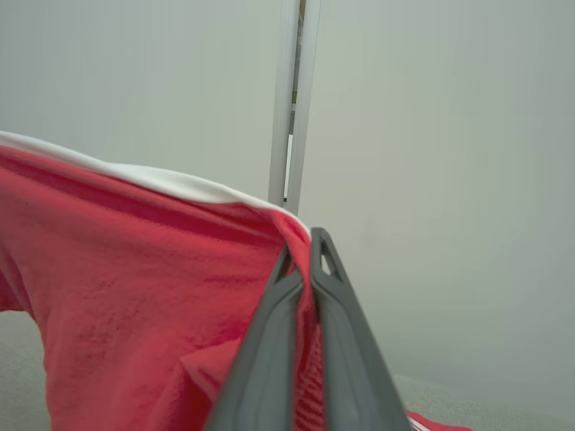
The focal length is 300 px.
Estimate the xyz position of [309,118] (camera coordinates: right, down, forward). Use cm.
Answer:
(5.1, -21.4, 64.9)

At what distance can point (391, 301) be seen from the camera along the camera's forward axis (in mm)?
690

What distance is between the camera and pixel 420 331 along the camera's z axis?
0.689 m

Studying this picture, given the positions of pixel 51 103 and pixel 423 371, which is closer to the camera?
pixel 423 371

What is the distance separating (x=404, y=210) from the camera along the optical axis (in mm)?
637

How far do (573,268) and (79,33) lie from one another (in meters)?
1.292

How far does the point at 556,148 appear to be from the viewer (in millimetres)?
542

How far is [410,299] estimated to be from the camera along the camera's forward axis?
0.678m

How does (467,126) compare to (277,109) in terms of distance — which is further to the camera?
(277,109)

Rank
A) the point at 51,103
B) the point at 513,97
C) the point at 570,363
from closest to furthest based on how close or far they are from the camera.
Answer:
the point at 513,97
the point at 570,363
the point at 51,103

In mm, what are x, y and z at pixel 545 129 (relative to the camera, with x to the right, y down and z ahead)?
(501, -167, 540)

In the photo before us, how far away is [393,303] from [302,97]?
51.9 centimetres

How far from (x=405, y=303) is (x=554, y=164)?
0.418 meters

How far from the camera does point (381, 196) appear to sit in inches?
25.32

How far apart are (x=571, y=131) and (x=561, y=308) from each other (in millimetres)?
376

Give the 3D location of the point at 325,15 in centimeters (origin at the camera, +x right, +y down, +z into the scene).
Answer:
(7.9, -41.1, 59.6)

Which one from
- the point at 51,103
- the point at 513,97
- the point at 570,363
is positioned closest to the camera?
the point at 513,97

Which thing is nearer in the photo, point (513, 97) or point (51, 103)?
point (513, 97)

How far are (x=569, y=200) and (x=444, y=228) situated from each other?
0.244 metres

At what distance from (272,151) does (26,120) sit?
76.0cm

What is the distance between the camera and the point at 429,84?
576 millimetres

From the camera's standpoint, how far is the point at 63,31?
76.3 centimetres

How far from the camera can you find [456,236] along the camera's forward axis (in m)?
0.622
